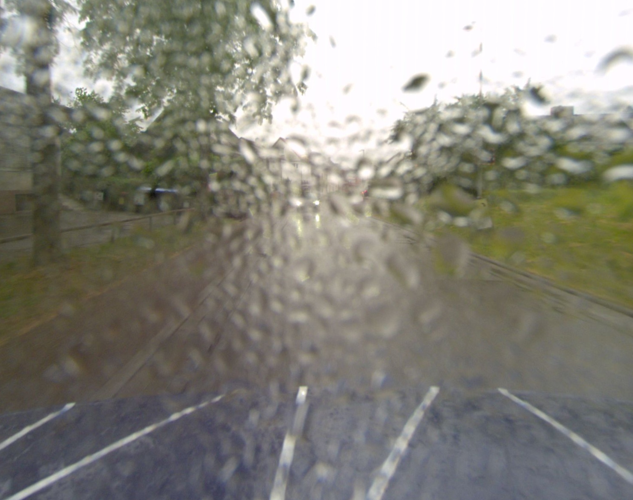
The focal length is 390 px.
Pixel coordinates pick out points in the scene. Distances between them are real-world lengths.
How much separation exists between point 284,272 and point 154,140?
77.8ft

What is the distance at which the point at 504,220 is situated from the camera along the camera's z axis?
42.8 feet

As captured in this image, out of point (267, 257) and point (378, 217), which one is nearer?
point (267, 257)

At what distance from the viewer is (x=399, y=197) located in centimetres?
2610

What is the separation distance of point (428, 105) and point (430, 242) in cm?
1006

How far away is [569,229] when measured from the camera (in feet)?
32.8

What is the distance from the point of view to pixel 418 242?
42.2ft

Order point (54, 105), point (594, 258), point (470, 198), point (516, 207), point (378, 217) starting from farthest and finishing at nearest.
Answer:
point (378, 217) → point (470, 198) → point (54, 105) → point (516, 207) → point (594, 258)

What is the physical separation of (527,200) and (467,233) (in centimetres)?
457

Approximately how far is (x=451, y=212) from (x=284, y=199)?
77.5 feet

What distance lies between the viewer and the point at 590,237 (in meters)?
8.95

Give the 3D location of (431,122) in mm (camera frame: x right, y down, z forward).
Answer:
(5285, -5891, 17419)

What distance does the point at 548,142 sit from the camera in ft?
50.5

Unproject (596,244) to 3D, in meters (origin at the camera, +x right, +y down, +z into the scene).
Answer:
(5.85, -0.15, 8.44)

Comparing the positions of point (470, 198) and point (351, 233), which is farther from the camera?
point (470, 198)

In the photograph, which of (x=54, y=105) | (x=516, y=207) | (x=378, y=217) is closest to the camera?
(x=516, y=207)

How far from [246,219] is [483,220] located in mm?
13505

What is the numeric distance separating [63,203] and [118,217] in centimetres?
420

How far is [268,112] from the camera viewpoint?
18.2 m

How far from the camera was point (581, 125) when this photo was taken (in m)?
31.4

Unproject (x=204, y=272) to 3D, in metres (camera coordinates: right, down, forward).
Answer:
(-2.34, 0.44, 8.20)

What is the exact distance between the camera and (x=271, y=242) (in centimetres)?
1289

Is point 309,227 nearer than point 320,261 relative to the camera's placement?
No
